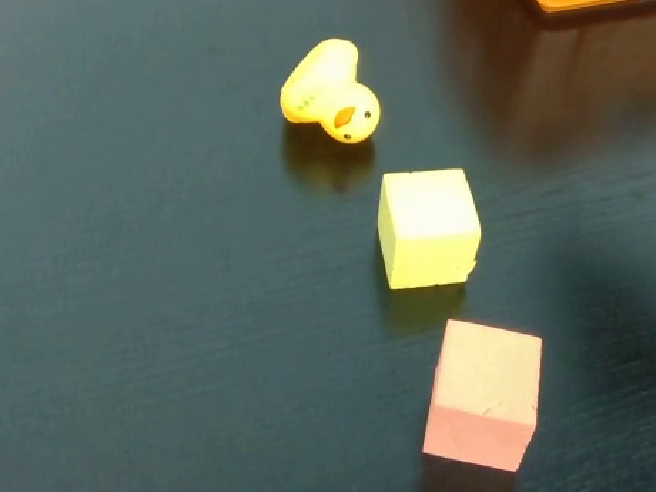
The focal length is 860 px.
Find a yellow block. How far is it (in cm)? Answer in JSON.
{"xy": [429, 226], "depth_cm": 34.9}
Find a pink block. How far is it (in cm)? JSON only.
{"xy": [482, 415], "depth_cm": 29.9}
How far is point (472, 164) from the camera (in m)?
0.43
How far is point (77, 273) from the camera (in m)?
0.36
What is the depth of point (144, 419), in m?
0.32
